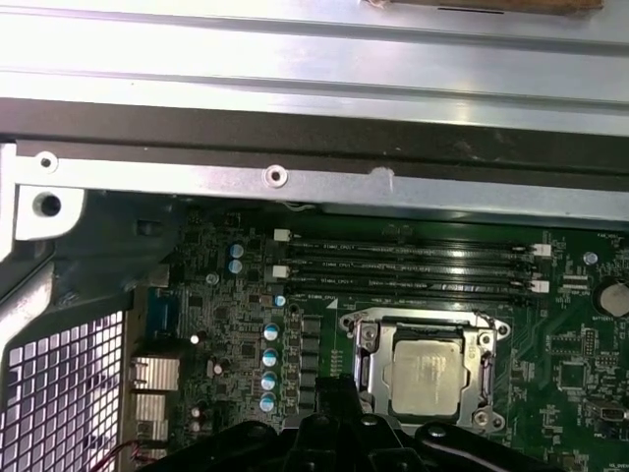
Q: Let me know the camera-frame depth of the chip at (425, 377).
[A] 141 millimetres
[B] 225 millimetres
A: [B] 225 millimetres
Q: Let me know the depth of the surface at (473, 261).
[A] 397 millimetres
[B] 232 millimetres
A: [B] 232 millimetres
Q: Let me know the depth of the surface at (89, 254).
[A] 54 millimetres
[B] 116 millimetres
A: [B] 116 millimetres
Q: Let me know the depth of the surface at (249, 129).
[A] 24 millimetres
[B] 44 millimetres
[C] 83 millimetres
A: [C] 83 millimetres
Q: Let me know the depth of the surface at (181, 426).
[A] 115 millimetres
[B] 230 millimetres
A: [B] 230 millimetres
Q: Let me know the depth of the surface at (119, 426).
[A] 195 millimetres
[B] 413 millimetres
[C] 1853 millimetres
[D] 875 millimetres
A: [A] 195 millimetres
